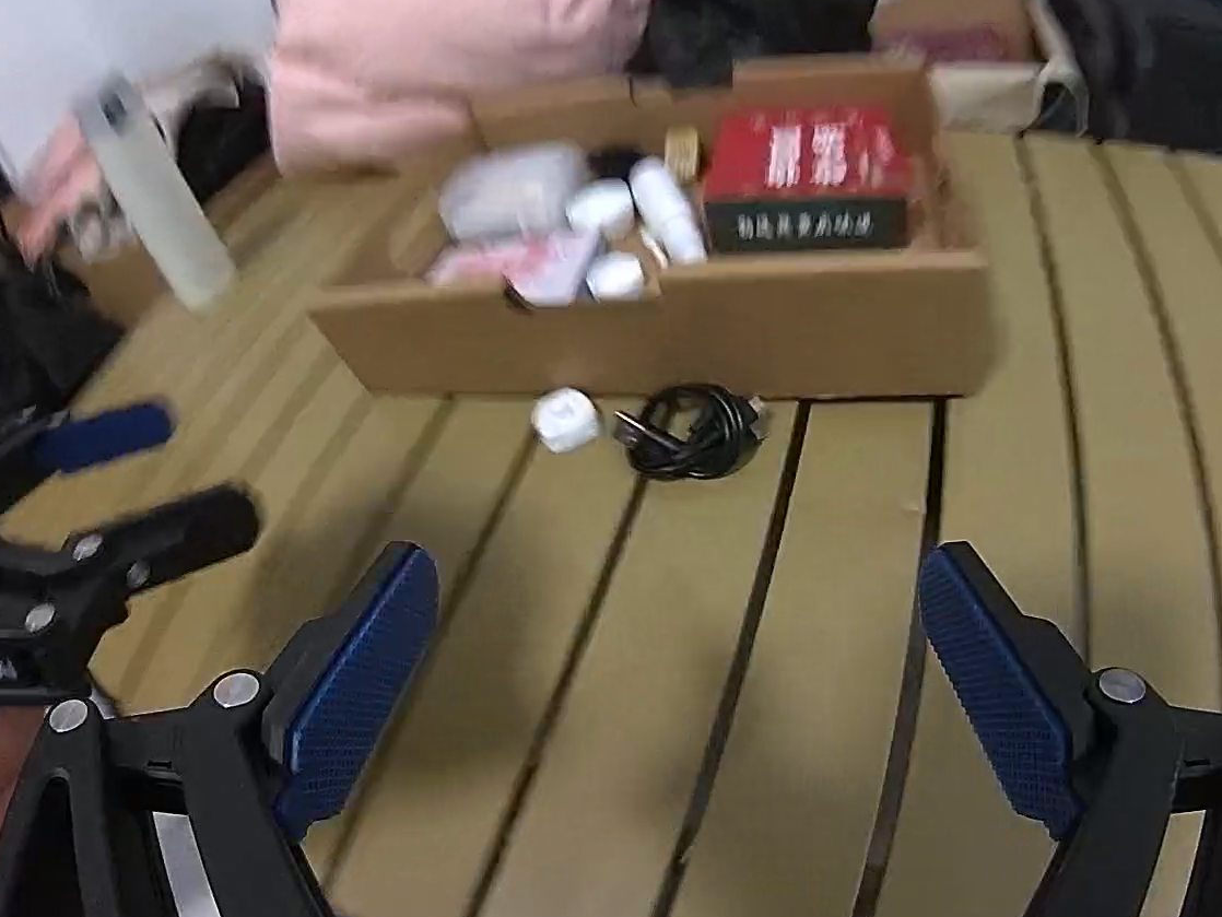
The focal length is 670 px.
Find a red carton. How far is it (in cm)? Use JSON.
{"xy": [807, 169], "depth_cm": 35.1}
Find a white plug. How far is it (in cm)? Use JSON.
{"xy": [566, 423], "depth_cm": 28.8}
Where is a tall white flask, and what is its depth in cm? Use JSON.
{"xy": [156, 191], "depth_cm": 41.3}
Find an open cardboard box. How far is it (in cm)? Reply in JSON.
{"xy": [670, 333], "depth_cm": 26.6}
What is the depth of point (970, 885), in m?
0.14
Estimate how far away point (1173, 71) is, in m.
0.47
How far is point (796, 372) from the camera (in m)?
0.27
